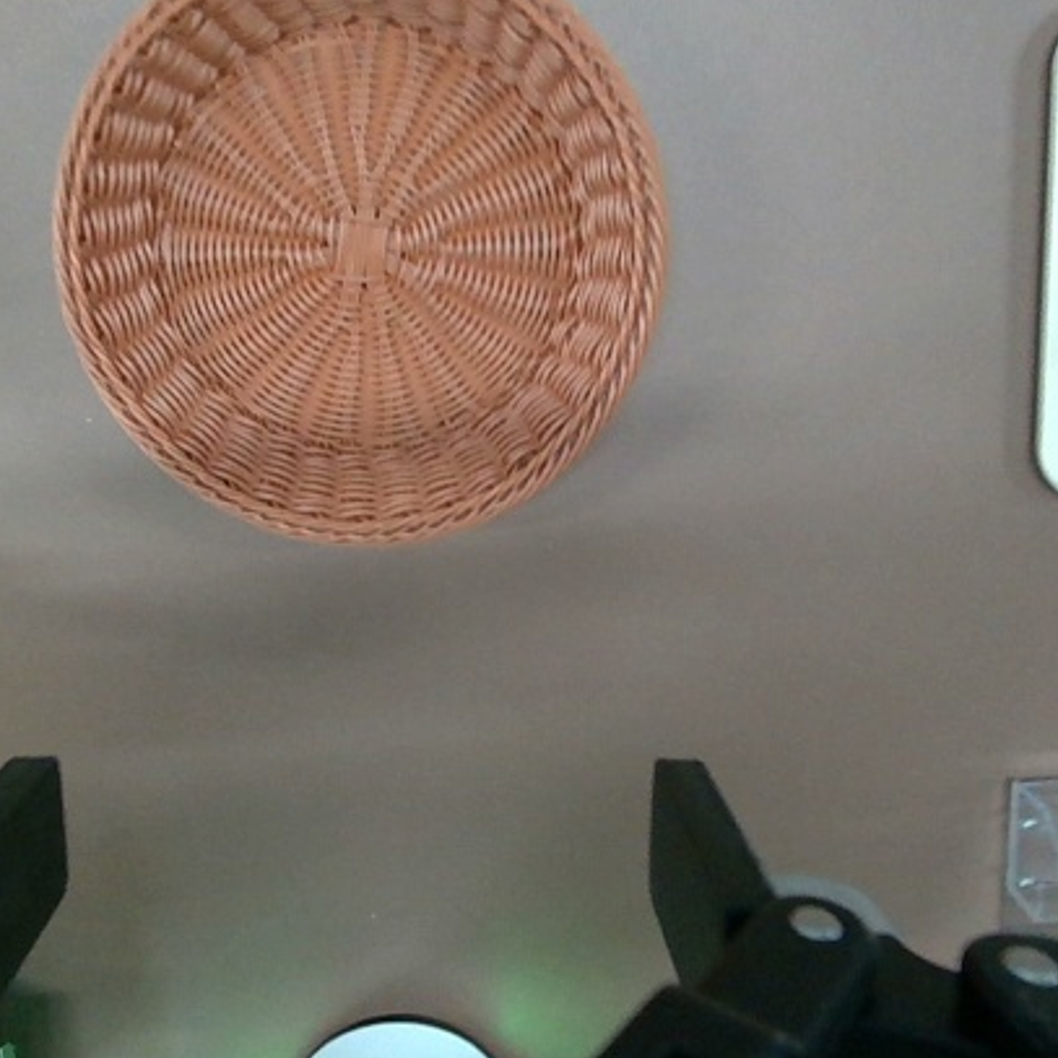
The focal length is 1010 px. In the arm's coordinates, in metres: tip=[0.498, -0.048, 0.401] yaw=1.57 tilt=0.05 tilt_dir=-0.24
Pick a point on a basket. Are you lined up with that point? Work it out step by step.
Basket: pixel (357, 230)
Where the gripper would land: (423, 393)
Error right in the image ≈ -0.032 m
Error up in the image ≈ 0.086 m
Image right, in the arm's axes = (cos(yaw), sin(yaw)) = (cos(1.57), sin(1.57)) = (0.001, 1.000)
Image up, in the arm's axes = (-sin(yaw), cos(yaw)) = (-1.000, 0.001)
Move = error right · image right + error up · image up = -0.032 · (0.001, 1.000) + 0.086 · (-1.000, 0.001) = (-0.086, -0.032) m
Goal = tip + move = (0.498, -0.048) + (-0.086, -0.032) = (0.412, -0.080) m
Length of the move = √((-0.086)² + (-0.032)²) = 0.092 m
Lined up (within 0.02 m)? 0.092 ≥ 0.02, so no
